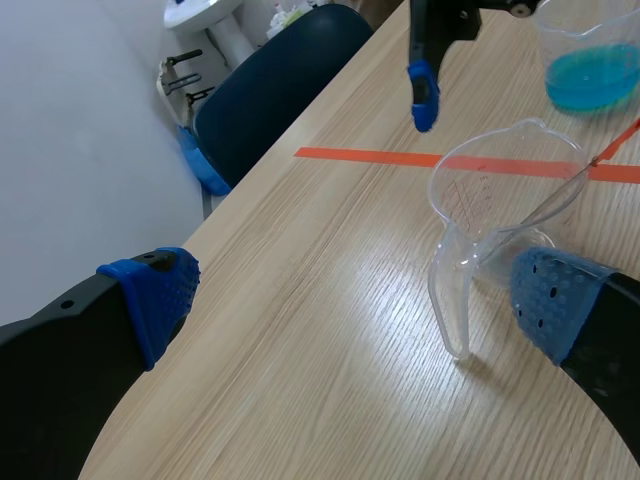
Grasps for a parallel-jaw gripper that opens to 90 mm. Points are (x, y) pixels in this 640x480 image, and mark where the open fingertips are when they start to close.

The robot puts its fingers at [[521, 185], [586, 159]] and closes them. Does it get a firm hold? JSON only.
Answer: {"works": true}

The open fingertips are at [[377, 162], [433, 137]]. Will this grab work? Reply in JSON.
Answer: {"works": false, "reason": "misses"}

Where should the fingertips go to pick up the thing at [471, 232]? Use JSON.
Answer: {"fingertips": [[524, 206], [624, 220]]}

